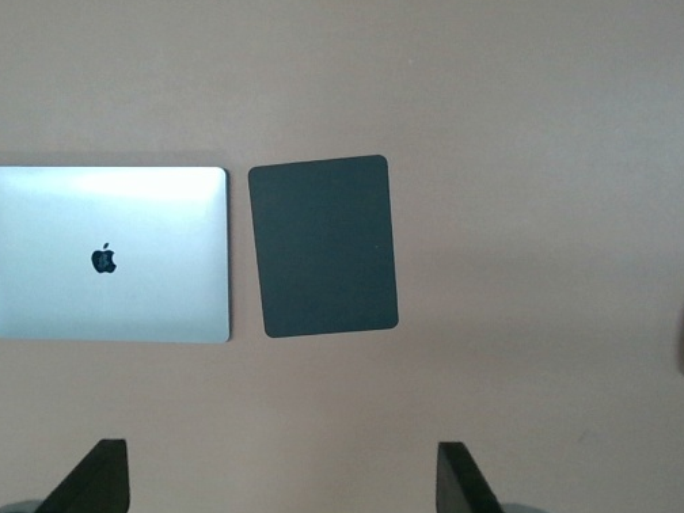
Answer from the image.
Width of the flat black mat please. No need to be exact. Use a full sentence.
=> The true width of the flat black mat is 163 millimetres.
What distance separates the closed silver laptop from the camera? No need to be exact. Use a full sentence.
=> Measured from the camera, the closed silver laptop is 635 millimetres away.
